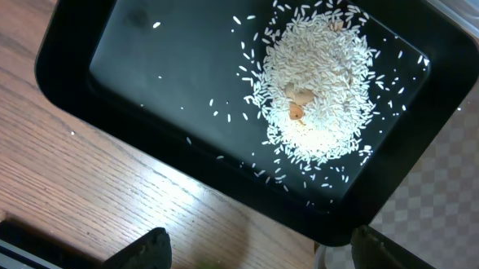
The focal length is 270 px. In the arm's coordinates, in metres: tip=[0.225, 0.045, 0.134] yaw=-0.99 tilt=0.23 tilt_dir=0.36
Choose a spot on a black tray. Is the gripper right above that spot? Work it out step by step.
Black tray: pixel (98, 80)
Going straight down, the gripper lands at: (250, 147)
Error right in the image ≈ -0.124 m
Error up in the image ≈ 0.057 m
Image right, in the arm's axes = (cos(yaw), sin(yaw)) = (cos(-0.99), sin(-0.99)) = (0.549, -0.836)
Image up, in the arm's axes = (-sin(yaw), cos(yaw)) = (0.836, 0.549)
Move = error right × image right + error up × image up = -0.124 × (0.549, -0.836) + 0.057 × (0.836, 0.549) = (-0.020, 0.135) m
New position = tip + move = (0.225, 0.045) + (-0.020, 0.135) = (0.205, 0.180) m
Distance to move = √((-0.020)² + 0.135²) = 0.136 m
Lined up (within 0.02 m)? 0.136 ≥ 0.02, so no
